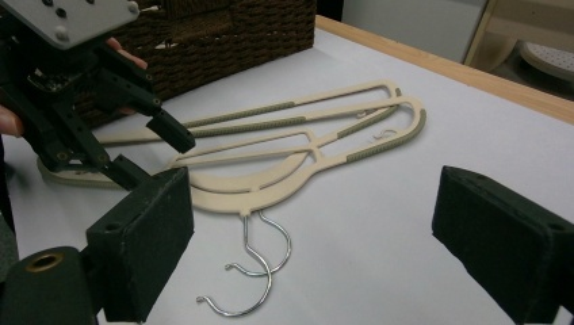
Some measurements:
[request] Work out how far the surface at column 440, row 259 is from the surface at column 276, row 286.
[reply] 12.0 centimeters
[request] Camera distance of the hooks at column 261, row 260?
[reply] 21.6 centimeters
[request] Checking: how far is the hooks at column 261, row 260 from the surface at column 322, row 225?
[reply] 5.6 centimeters
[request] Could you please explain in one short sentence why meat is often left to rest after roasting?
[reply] Resting helps the meat hold on to its juices when it is cut.
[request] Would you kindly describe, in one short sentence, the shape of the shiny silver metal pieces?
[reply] They are curved like open hooks.
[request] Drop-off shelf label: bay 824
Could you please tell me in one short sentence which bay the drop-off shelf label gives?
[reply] The label gives bay 824.
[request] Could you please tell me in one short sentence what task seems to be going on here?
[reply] A gripper seems to be handling clothes hangers on a table.
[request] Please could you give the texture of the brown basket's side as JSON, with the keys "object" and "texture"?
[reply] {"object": "brown basket", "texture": "woven"}
